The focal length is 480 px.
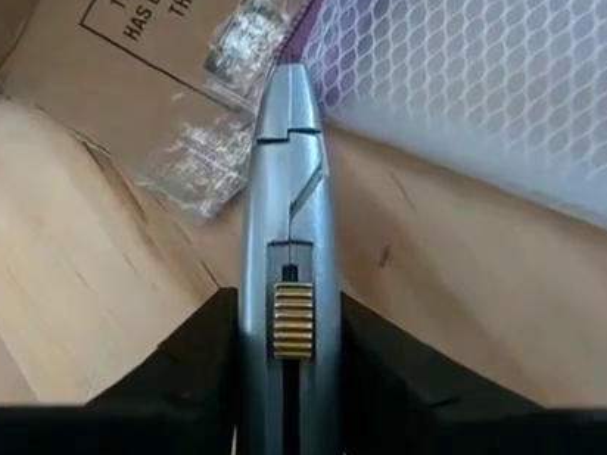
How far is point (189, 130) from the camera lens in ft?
0.408

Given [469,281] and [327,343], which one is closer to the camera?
[327,343]

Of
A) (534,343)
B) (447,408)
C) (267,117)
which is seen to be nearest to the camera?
(447,408)

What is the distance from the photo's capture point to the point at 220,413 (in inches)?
2.63

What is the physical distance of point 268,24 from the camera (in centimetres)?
12.3

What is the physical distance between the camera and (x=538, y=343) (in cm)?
11.7

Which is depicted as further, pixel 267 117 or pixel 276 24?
pixel 276 24

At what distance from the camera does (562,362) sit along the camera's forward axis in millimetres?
117

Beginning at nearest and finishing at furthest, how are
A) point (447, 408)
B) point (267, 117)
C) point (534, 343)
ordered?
point (447, 408) → point (267, 117) → point (534, 343)

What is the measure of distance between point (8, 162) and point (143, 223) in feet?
0.147

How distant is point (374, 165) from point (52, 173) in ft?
0.288

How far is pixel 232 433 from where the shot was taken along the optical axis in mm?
83

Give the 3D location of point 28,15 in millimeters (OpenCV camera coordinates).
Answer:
(-79, -61, 128)

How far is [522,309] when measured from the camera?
11.8 centimetres

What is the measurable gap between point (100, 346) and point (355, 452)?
75 mm

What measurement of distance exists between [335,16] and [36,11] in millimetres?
85

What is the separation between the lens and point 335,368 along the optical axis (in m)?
0.079

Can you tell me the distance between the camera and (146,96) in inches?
4.94

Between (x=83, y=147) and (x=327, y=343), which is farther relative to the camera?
(x=83, y=147)

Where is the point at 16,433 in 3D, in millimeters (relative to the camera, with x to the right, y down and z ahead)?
(-21, 15, 31)

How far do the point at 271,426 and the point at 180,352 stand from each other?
0.018m

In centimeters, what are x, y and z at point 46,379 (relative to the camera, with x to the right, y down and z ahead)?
(-7.1, 4.2, 12.3)

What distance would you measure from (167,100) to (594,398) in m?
0.125
